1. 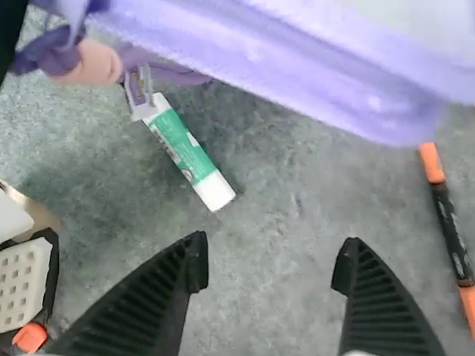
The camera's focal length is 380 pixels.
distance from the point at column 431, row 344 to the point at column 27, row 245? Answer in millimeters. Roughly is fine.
242
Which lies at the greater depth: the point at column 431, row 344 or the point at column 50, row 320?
point at column 50, row 320
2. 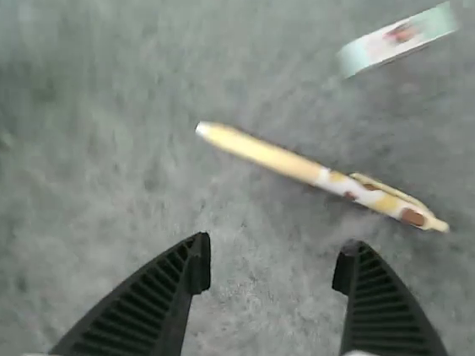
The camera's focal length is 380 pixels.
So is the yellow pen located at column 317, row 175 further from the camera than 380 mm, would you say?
no
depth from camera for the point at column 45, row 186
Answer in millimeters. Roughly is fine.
197
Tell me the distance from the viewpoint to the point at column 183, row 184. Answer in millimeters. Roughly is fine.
204
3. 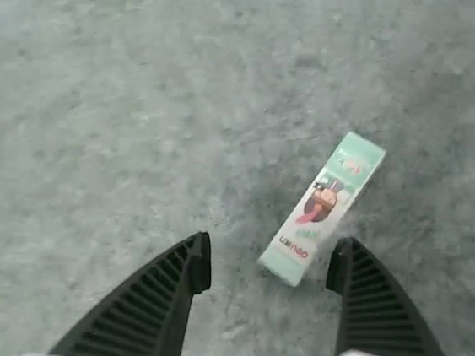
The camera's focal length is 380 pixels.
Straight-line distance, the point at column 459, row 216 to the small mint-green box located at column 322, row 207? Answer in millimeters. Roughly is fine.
50
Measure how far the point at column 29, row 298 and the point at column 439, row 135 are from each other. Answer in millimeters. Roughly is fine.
189
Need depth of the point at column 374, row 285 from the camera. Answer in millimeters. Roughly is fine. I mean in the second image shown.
104
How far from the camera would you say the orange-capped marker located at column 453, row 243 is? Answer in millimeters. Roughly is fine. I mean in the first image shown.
243
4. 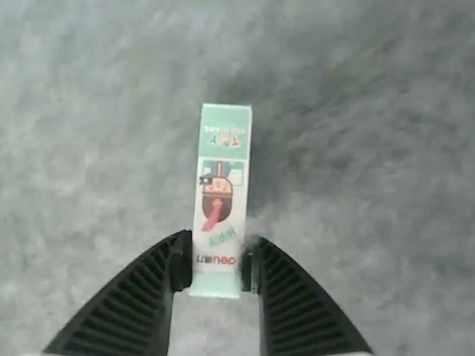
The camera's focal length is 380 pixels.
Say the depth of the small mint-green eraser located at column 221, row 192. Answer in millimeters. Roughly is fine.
116
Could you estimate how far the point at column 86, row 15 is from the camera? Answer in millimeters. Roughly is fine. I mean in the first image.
95
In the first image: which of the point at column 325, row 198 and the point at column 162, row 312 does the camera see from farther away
point at column 325, row 198
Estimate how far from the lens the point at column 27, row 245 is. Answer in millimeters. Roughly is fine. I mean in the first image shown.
246
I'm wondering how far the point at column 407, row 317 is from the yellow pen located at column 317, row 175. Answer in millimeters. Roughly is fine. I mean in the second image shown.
117
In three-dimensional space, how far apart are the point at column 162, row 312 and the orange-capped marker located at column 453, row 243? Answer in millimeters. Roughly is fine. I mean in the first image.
218
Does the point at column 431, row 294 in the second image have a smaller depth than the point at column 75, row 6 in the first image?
no
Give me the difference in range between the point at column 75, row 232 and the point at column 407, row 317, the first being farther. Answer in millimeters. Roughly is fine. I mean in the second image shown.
105
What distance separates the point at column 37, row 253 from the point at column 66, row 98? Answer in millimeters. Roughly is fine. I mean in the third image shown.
80
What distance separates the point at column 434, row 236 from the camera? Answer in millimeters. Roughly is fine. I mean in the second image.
213
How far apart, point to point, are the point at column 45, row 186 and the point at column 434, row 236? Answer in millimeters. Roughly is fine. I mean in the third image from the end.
212
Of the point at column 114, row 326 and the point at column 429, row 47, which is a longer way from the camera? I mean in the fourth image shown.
point at column 429, row 47
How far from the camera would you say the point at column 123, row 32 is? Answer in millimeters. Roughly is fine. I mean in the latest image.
131
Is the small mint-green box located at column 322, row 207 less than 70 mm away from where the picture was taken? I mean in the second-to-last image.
no
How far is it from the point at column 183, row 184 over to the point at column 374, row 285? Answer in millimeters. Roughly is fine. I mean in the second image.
123
